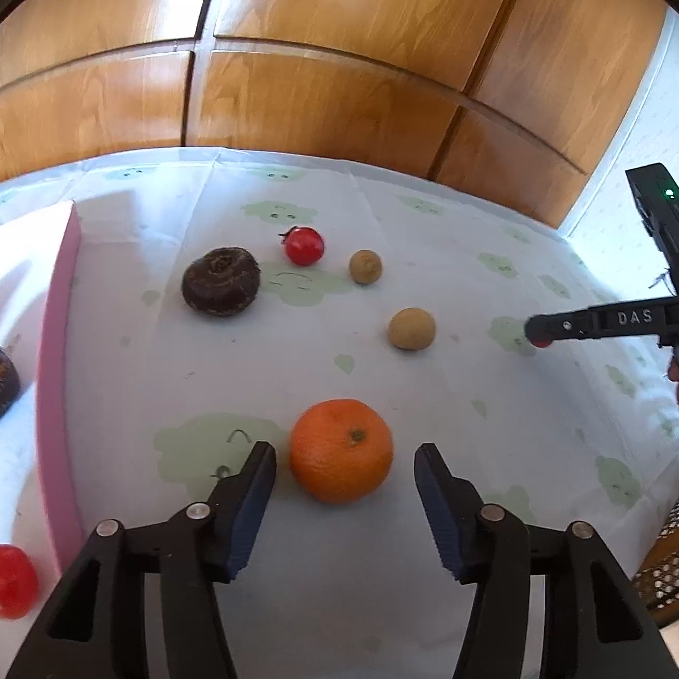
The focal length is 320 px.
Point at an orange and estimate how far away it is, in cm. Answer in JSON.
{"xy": [341, 442], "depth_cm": 10.4}
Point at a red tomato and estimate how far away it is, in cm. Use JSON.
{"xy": [304, 244], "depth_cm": 20.1}
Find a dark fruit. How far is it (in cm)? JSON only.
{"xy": [220, 283], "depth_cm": 14.9}
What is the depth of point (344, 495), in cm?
10.5
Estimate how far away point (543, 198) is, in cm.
50.4
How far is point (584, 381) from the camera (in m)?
0.234
